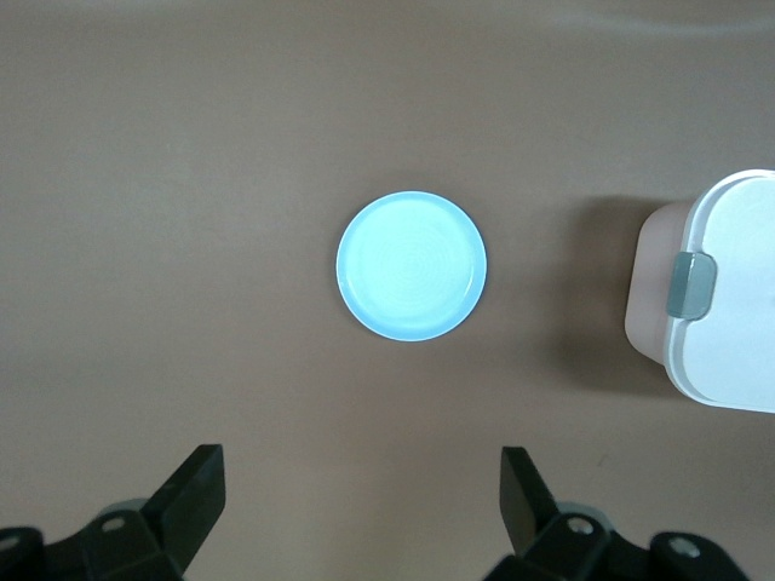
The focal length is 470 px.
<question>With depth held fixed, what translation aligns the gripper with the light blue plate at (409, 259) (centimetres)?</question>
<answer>right: 3.3 centimetres, up: 7.0 centimetres</answer>
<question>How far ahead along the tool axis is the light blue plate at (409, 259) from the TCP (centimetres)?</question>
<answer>43.7 centimetres</answer>
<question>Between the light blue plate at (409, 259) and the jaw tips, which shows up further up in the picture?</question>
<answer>the light blue plate at (409, 259)</answer>
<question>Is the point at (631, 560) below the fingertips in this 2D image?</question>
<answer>yes</answer>
